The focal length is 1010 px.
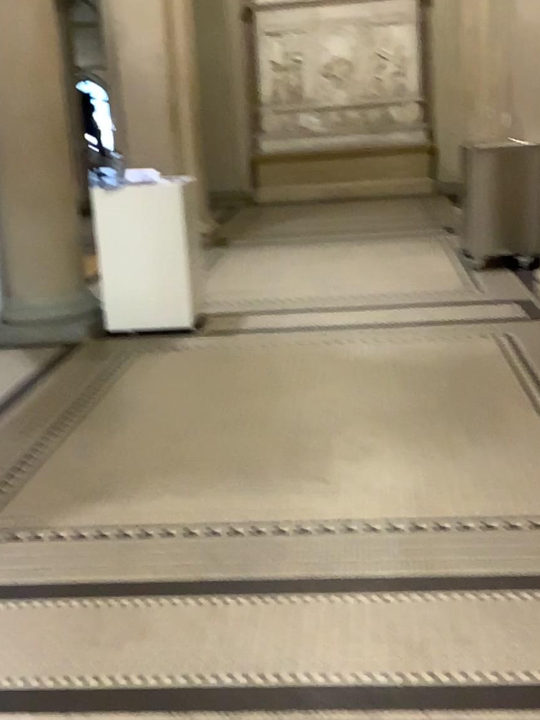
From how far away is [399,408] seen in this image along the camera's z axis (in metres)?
4.71

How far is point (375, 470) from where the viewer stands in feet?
13.3

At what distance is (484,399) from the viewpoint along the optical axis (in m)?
4.77

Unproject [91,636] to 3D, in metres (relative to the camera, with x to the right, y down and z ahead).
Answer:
(-0.51, 0.80, 2.92)

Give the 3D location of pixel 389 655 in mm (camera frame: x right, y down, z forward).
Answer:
(320, 791, 2707)

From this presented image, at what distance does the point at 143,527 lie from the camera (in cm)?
367

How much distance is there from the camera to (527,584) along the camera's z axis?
3.05m

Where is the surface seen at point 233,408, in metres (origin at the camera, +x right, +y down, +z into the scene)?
(-0.18, 0.24, 4.86)

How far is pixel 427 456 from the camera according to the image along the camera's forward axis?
415 cm

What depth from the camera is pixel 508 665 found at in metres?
2.62

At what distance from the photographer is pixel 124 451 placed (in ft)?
14.6

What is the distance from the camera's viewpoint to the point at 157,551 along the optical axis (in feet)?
11.3
